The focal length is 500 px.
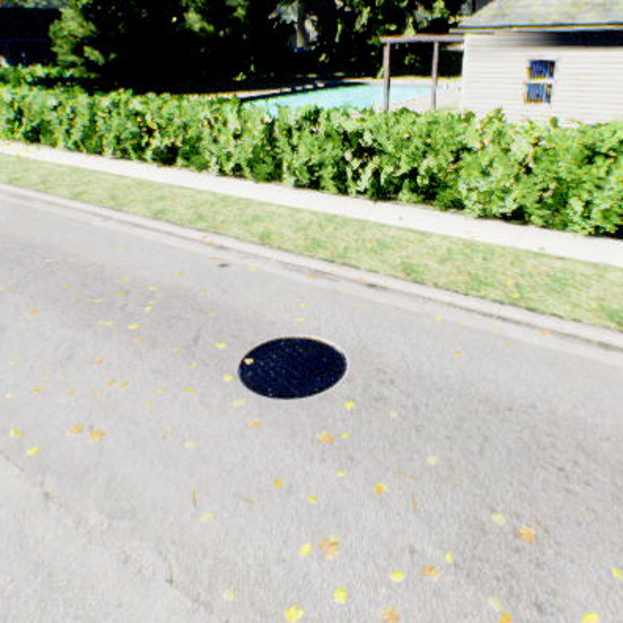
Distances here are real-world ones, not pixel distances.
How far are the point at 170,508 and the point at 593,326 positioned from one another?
4.74 m

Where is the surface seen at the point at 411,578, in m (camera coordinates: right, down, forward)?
(0.65, 1.68, 3.37)

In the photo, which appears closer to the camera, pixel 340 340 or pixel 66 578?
pixel 66 578

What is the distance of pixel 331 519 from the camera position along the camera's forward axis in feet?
12.4

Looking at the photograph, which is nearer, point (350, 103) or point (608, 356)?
point (608, 356)

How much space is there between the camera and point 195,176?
1238cm

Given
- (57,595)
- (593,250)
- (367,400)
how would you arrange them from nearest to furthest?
(57,595), (367,400), (593,250)

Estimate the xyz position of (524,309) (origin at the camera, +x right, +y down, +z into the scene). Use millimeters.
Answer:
(2611, -47, 6021)

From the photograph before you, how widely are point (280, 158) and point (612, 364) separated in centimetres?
835

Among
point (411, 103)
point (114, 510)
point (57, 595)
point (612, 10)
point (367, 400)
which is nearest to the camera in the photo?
point (57, 595)

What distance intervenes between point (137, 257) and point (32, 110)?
1119cm

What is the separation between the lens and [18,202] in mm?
11329

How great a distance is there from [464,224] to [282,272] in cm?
352

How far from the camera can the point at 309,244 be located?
26.7 feet

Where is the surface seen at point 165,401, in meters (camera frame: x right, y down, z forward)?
(-1.38, 0.84, 5.03)

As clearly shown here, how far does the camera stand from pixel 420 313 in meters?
6.28

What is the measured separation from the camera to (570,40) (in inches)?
561

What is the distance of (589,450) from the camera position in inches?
165

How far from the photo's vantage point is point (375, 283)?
6.97 m

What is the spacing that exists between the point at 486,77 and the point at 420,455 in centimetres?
1582

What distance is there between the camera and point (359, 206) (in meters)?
9.81

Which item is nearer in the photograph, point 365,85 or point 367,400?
point 367,400

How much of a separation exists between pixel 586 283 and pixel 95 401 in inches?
238
